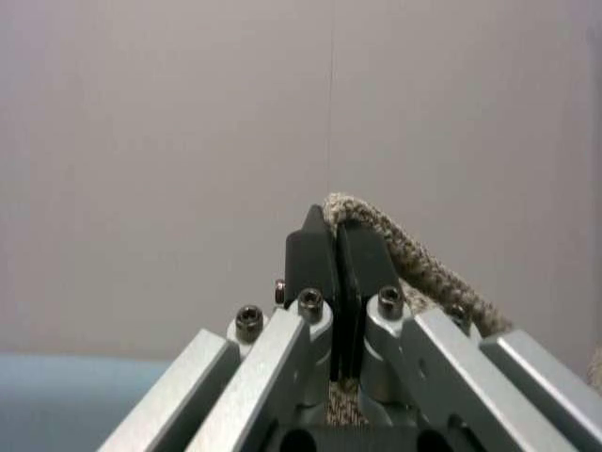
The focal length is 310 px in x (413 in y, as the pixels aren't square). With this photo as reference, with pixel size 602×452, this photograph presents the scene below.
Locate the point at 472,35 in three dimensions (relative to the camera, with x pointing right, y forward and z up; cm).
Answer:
(45.7, 78.8, 37.7)

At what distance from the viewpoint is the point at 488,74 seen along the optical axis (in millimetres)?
787

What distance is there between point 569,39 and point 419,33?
16.31 inches

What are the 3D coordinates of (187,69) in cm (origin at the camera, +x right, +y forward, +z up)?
(-26.6, 72.8, 28.5)

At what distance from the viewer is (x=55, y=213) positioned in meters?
0.69

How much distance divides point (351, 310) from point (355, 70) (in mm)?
745

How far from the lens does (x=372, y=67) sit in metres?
0.77

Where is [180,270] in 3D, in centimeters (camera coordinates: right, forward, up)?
(-27.5, 70.8, -7.5)

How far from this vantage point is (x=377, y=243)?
11.9cm

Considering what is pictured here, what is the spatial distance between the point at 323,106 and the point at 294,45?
0.439 feet

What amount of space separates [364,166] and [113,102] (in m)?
0.61

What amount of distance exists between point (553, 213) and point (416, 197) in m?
0.37

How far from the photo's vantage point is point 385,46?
770mm

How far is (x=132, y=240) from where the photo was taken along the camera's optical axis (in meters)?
0.70

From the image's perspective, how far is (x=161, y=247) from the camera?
2.319 feet

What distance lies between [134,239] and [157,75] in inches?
11.66

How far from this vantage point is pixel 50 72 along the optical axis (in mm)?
703

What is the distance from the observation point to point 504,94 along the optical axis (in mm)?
789
